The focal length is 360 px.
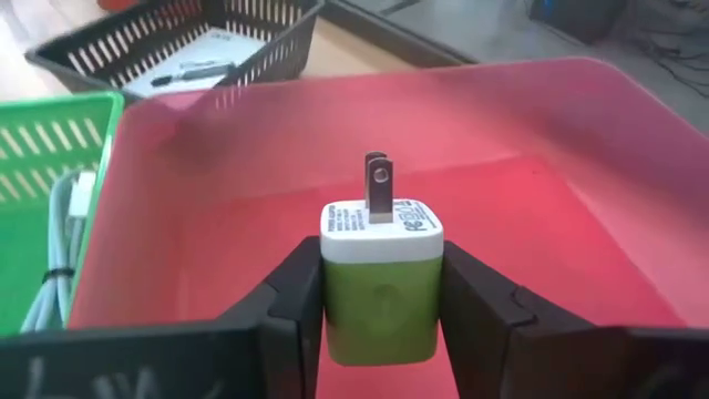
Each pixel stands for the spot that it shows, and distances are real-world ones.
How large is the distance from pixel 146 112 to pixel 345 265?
128mm

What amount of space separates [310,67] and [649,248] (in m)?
0.267

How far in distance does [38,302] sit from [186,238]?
63 mm

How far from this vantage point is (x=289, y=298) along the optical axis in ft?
0.223

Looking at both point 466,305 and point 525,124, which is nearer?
point 466,305

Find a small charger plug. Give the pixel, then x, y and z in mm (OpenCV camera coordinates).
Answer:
(380,278), at (6, 20, 90)

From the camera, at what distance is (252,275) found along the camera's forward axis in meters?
0.177

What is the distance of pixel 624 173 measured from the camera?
197mm

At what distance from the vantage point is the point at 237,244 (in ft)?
0.621

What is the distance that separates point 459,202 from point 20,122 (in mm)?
232

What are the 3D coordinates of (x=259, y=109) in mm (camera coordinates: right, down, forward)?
(-48, -44, 180)

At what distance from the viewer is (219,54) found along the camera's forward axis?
0.905ft

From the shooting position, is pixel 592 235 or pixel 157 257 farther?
pixel 592 235

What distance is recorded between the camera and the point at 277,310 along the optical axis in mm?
64

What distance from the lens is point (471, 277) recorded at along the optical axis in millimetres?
79

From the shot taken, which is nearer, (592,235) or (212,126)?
(212,126)

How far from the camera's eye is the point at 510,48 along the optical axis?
217.3cm

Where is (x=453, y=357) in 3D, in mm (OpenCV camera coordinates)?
(24, 39, 86)

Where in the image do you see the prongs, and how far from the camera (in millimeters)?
(379, 185), 96 millimeters
